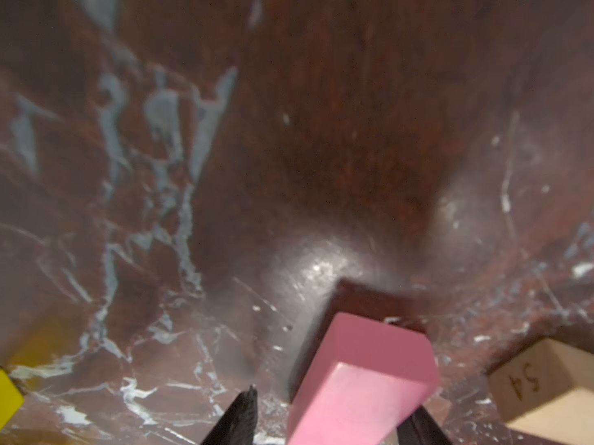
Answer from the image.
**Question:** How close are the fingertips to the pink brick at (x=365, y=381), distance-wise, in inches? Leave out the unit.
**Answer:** 1.3

